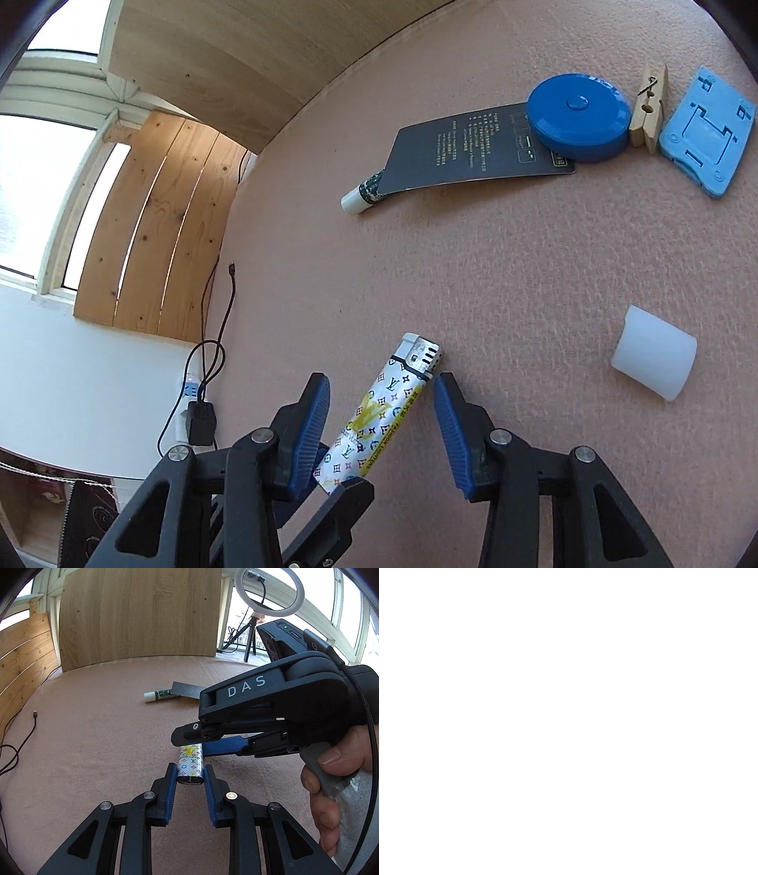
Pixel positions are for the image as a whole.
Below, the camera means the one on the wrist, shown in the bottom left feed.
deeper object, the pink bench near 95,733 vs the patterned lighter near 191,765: pink bench
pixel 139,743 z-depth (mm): 176
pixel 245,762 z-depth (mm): 171
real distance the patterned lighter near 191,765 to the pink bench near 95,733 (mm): 154
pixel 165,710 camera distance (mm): 225
